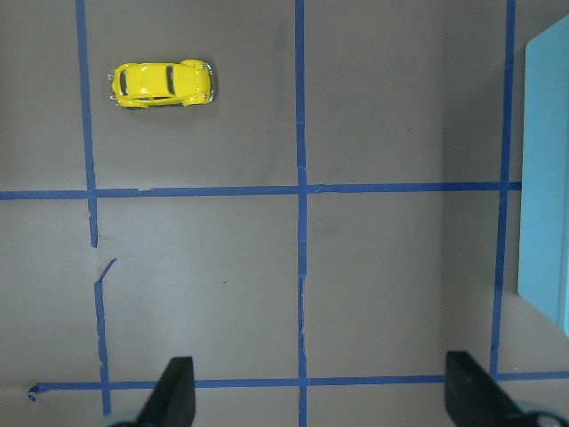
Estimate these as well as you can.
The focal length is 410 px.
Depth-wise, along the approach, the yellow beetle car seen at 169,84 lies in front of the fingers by eleven inches.
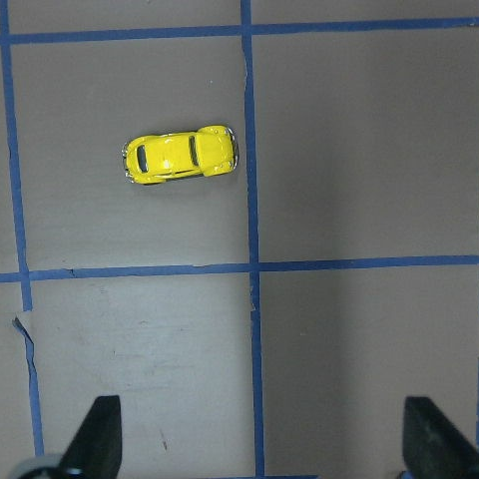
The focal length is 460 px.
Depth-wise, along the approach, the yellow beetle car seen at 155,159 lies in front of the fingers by twelve inches.
